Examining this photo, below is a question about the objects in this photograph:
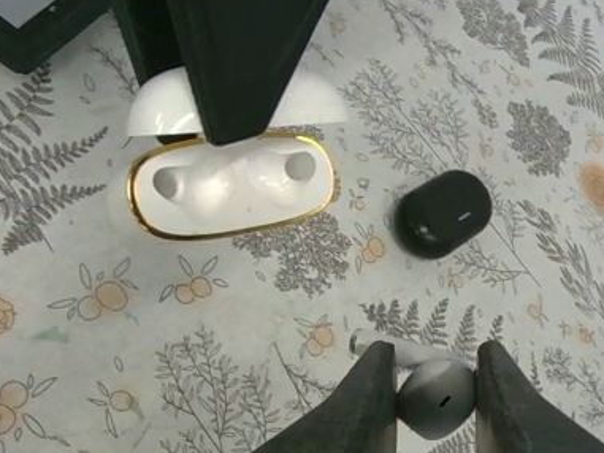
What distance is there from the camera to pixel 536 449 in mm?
80

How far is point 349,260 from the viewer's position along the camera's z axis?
35.1 cm

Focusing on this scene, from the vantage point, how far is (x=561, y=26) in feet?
1.697

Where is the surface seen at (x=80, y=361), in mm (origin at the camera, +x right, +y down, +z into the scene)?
(-84, 53, 283)

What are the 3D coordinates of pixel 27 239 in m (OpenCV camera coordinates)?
(-0.105, 0.006, 0.295)

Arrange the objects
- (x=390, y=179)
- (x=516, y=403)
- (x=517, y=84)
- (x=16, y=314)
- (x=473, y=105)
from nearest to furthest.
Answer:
(x=516, y=403)
(x=16, y=314)
(x=390, y=179)
(x=473, y=105)
(x=517, y=84)

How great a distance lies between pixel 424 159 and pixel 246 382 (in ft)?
0.564

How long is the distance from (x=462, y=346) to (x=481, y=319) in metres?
0.023

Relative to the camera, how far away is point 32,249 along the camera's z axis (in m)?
0.294

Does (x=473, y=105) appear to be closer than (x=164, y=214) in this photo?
No

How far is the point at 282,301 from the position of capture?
32.8 centimetres

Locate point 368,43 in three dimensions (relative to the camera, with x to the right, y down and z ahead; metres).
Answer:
(0.041, -0.109, 0.418)

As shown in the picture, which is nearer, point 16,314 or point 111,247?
point 16,314

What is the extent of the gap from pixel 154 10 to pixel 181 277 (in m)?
0.167

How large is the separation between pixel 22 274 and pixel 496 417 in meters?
0.233

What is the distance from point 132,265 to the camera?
307mm

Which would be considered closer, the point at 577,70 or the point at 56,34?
the point at 56,34

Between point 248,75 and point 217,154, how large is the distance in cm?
2.4

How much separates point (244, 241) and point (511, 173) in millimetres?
190

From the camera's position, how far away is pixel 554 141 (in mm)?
457

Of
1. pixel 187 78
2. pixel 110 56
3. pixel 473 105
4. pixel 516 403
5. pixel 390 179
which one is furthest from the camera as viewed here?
pixel 473 105

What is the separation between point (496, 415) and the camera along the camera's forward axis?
0.099 meters

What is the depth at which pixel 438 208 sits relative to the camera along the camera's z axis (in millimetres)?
362
